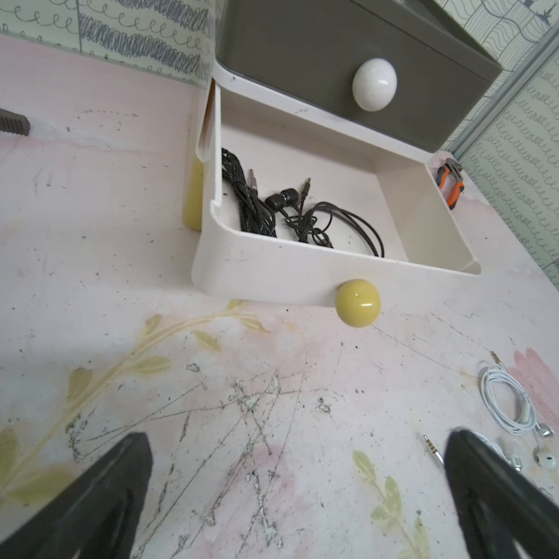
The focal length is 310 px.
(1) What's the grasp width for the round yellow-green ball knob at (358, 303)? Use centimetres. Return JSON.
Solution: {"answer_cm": 2.7}
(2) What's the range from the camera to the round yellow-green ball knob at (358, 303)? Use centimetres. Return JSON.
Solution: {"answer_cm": 19.0}
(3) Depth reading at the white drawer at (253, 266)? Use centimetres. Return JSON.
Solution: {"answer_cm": 17.2}
